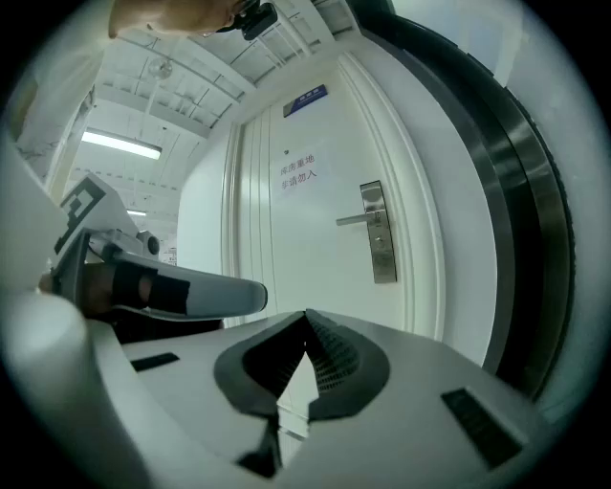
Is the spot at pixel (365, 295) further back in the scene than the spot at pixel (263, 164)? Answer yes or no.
no
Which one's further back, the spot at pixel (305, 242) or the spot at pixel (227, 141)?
the spot at pixel (227, 141)
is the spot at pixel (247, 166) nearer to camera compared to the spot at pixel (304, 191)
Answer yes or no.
no
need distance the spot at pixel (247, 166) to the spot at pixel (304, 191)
roughly 44.5 cm
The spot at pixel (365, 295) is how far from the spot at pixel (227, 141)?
roughly 125.7 cm
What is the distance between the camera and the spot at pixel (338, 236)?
roughly 47.4 cm
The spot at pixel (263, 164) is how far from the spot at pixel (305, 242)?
roughly 47.1 cm
